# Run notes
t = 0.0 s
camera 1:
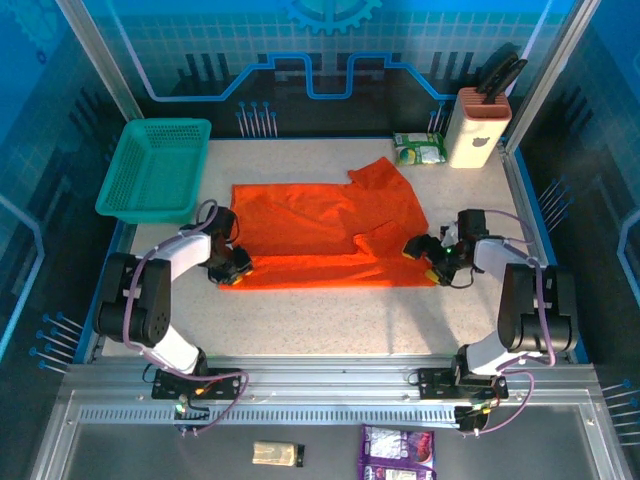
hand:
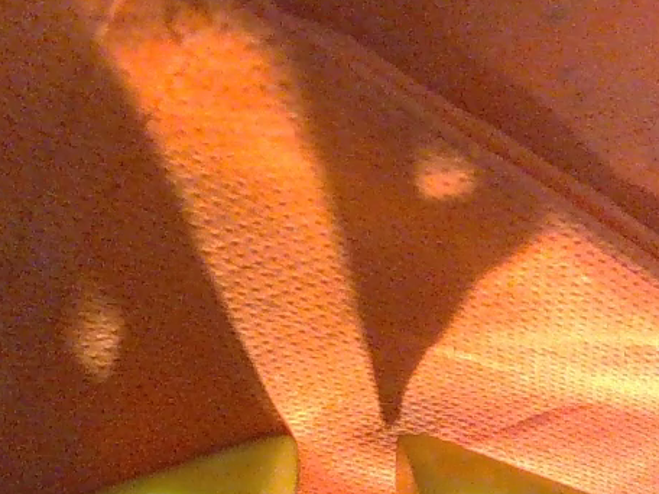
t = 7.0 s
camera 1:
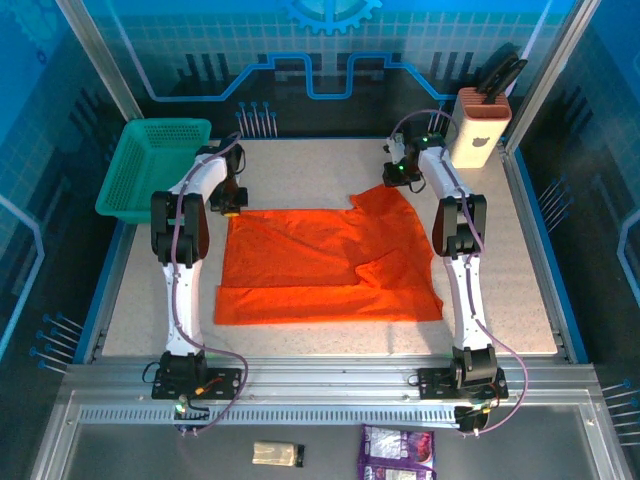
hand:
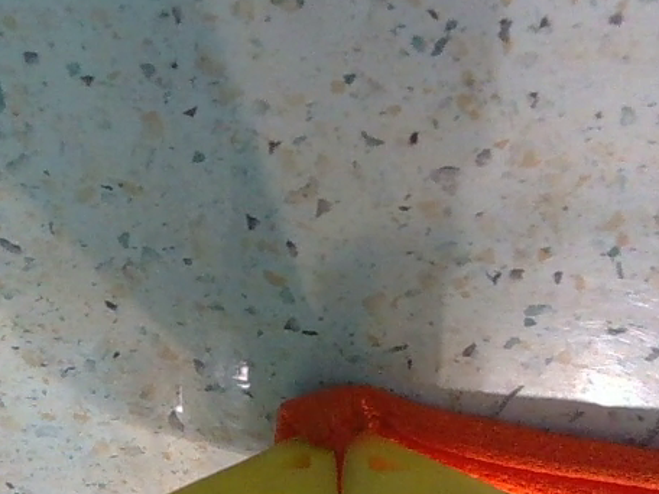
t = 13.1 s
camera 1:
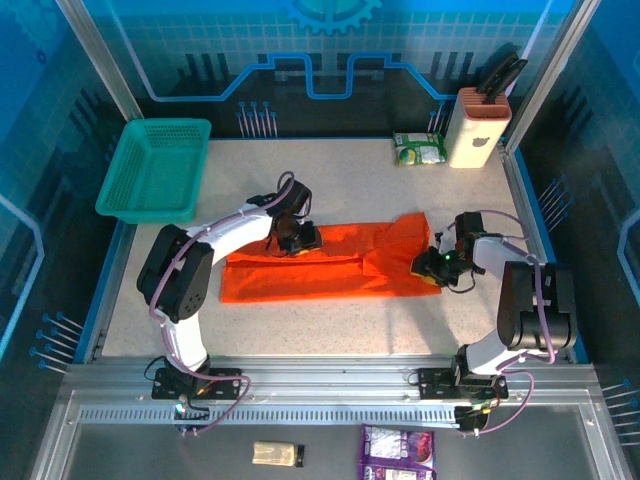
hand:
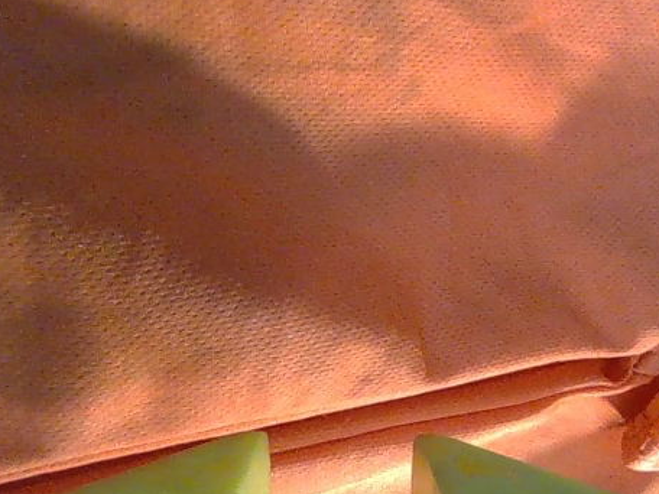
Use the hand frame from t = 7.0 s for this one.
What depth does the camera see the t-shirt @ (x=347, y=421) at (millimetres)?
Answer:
85 millimetres
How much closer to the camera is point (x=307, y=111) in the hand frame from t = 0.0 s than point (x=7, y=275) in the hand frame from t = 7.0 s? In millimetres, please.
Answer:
21 millimetres
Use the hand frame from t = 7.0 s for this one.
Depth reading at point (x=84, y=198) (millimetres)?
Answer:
81 millimetres
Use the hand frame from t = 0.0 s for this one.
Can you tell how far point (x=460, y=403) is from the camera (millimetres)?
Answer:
88 millimetres
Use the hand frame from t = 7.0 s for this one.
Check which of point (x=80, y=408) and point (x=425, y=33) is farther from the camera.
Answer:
Point (x=80, y=408)
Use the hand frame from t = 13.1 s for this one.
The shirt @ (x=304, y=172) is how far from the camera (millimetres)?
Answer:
127 millimetres
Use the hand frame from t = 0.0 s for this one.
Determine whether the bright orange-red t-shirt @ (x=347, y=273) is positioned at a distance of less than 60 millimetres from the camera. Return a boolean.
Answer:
False
